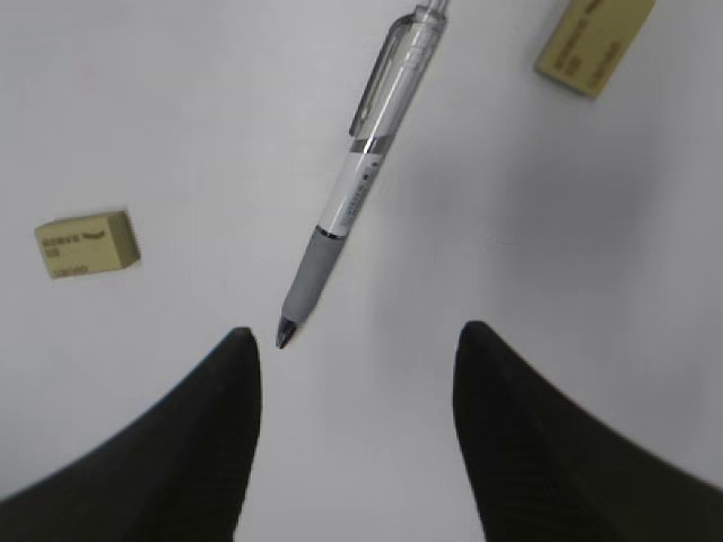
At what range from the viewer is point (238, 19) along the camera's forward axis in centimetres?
19.0

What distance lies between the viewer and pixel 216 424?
8.9 cm

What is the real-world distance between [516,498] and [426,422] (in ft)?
0.495

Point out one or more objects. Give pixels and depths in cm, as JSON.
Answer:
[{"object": "pen", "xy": [355, 198], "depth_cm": 19.8}]

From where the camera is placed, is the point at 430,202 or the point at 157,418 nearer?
the point at 157,418

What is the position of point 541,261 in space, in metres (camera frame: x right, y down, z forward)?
(0.065, 0.005, 0.203)

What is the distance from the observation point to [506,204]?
19.8 cm

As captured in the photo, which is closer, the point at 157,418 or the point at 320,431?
the point at 157,418

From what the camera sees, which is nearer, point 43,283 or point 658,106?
point 658,106

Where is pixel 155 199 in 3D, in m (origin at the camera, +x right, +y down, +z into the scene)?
(-0.080, -0.019, 0.214)

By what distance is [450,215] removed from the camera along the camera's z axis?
7.94 inches

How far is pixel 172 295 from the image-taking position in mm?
225

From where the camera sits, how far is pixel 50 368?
244mm

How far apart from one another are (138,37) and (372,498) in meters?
0.207

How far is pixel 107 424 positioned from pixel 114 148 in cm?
12.4

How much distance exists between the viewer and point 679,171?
0.188 meters

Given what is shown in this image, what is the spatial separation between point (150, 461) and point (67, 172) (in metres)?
0.177

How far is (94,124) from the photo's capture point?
20.7cm
